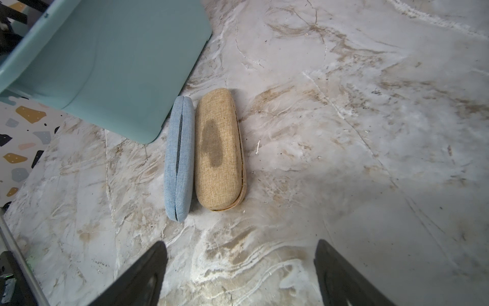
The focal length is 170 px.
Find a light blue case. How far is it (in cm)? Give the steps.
Position in the image: (179, 157)
Endpoints: (176, 220), (182, 96)
Span in the image = sqrt((182 - 176)^2 + (220 - 96)^2) = 124 px
True span ≈ 14.1 cm
Depth = focal length * true span / span in the image = 170 * 14.1 / 124 = 19.3 cm
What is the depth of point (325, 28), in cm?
25.0
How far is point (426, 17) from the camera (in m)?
0.198
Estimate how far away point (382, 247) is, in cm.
14.5
